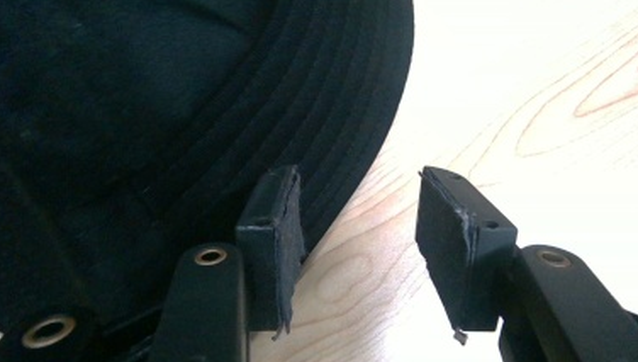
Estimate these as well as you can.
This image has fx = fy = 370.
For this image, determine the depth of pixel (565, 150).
0.171 m.
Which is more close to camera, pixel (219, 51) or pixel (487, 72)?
Pixel (219, 51).
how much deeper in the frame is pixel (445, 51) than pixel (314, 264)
0.024 m.
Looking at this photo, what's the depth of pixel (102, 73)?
0.136 m.
